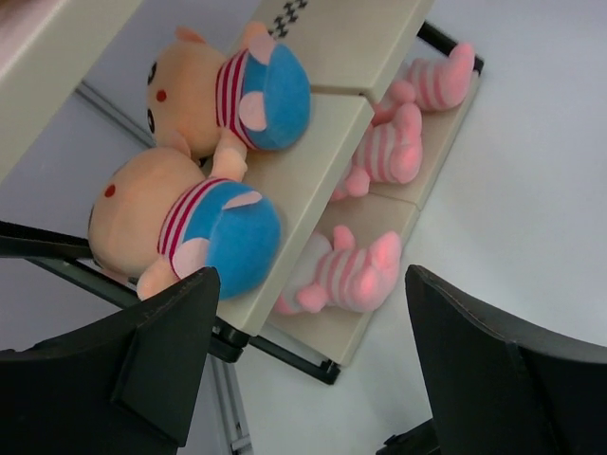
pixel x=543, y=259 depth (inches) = 16.5
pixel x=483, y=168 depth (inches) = 19.6
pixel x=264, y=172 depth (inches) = 13.8
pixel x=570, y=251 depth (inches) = 16.2
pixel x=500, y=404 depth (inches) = 2.6
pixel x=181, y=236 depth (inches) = 10.0
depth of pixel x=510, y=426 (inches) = 2.6
